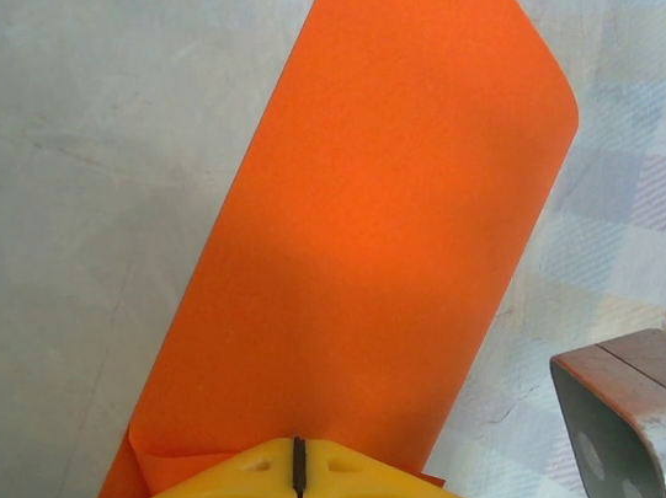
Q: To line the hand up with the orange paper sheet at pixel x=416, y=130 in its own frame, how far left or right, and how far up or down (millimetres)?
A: right 23 mm, then up 58 mm
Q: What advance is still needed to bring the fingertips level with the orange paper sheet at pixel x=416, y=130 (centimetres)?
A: 2.9 cm
